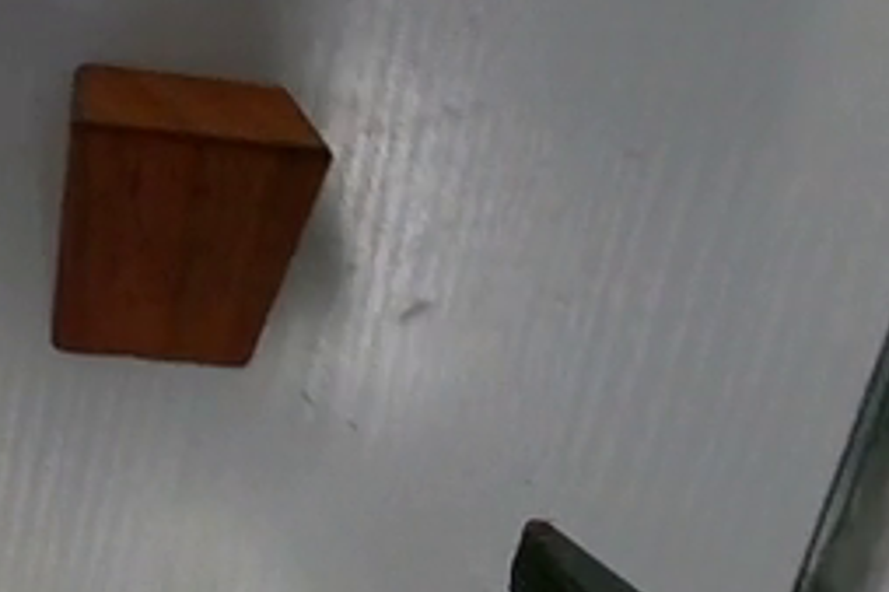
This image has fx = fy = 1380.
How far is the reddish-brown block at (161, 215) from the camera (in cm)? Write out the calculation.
Actual span ≈ 2.9 cm
Endpoints: (63, 207), (304, 228)
Span in pixels = √((304 − 63)² + (228 − 207)²) = 242 px
Depth = focal length × actual span ÷ span in pixels = 1380 × 2.9 ÷ 242 = 16.5 cm
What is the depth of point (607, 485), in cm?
22.0
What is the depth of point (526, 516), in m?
0.22
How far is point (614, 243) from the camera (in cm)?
20.5
